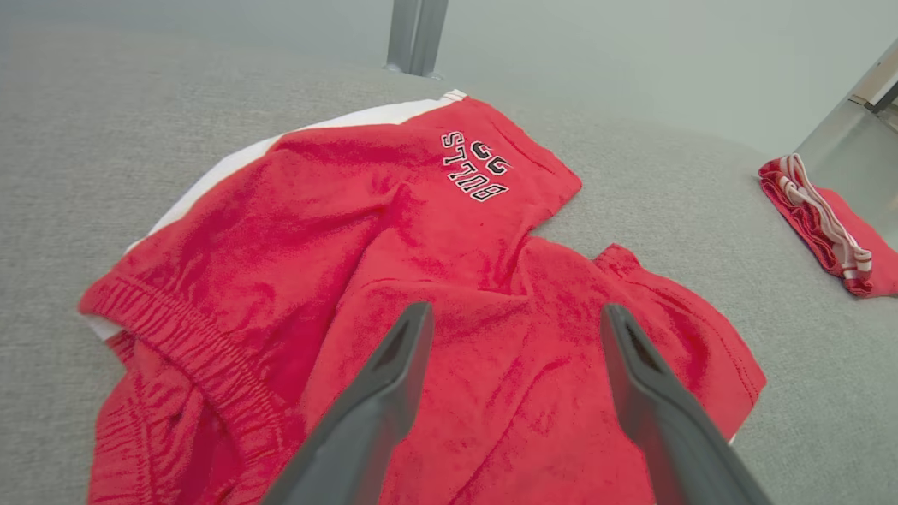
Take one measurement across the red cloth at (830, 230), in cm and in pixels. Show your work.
True size ≈ 20.3 cm
Endpoints: (763, 166), (897, 294)
Size in the image = √((897 - 763)² + (294 - 166)²) = 185 px
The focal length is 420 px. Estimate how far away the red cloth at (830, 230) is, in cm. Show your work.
Depth = focal length · true size / size in the image = 420 · 20.3 / 185 = 46.1 cm
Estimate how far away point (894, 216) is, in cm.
198.2
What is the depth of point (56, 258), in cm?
17.6
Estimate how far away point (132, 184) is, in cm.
21.1
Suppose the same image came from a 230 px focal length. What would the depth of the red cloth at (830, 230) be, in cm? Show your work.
Depth = focal length · true size / size in the image = 230 · 20.3 / 185 = 25.2 cm
